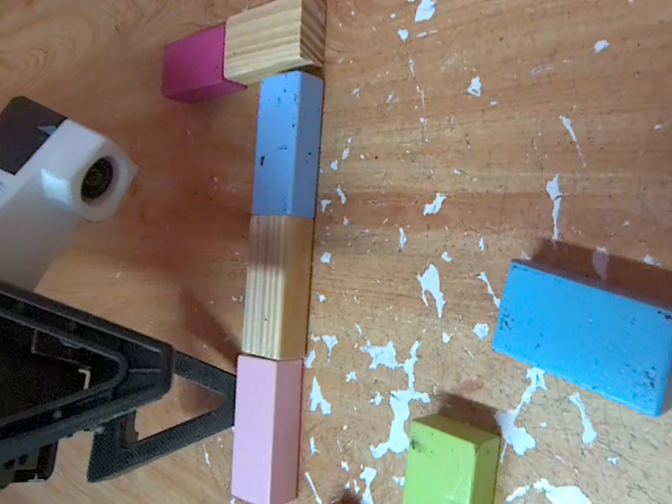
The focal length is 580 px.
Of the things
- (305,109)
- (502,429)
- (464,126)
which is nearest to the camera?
(502,429)

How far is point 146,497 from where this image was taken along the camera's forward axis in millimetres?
381

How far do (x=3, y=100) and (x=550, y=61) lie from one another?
0.563 metres

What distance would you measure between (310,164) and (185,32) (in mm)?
152

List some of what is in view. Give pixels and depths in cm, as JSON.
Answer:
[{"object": "loose blocks", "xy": [592, 333], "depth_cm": 15.9}, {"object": "pale pink flat block", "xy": [263, 431], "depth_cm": 27.4}, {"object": "dusty blue block", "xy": [287, 143], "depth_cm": 27.5}, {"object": "striped plain-wood block", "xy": [275, 37], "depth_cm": 28.7}, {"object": "magenta block", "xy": [194, 65], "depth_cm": 34.0}]

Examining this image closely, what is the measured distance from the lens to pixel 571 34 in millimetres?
186

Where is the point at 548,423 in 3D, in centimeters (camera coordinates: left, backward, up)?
(-7.2, -18.4, -5.4)

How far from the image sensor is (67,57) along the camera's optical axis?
1.681ft

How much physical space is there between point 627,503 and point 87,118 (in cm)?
43.9

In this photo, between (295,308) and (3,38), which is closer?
(295,308)

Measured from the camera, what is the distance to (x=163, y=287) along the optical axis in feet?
1.258

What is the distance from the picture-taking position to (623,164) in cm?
16.9

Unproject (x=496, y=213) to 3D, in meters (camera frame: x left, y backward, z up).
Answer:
(-0.059, -0.205, 0.013)

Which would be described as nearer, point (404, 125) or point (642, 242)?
point (642, 242)

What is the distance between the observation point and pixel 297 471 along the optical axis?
0.916 feet

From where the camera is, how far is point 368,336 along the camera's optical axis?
251mm

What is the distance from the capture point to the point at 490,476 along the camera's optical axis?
194 millimetres

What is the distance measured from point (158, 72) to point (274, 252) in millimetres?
183
